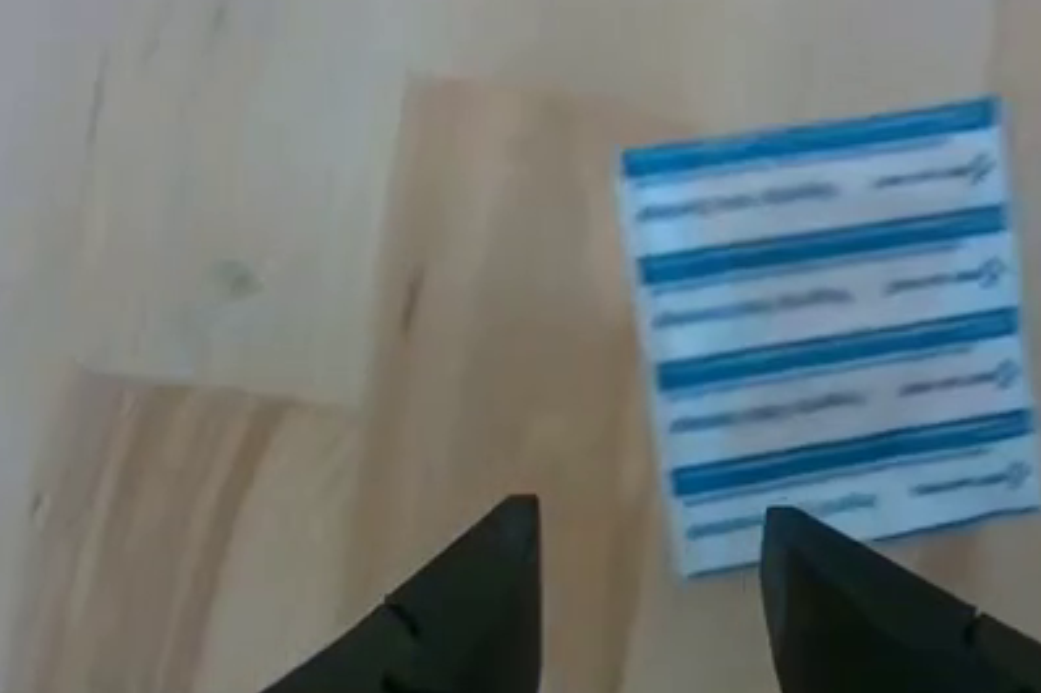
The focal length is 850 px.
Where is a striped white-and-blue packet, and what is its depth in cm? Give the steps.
Position in the image: (819, 236)
Endpoints: (651, 363), (1018, 311)
Apparent size = √((1018 - 651)² + (363 - 311)²) = 371 px
Actual size ≈ 5.8 cm
Distance = focal length · actual size / apparent size = 850 · 5.8 / 371 = 13.3 cm
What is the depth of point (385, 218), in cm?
12.0
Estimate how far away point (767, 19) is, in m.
0.126
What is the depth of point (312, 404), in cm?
12.0
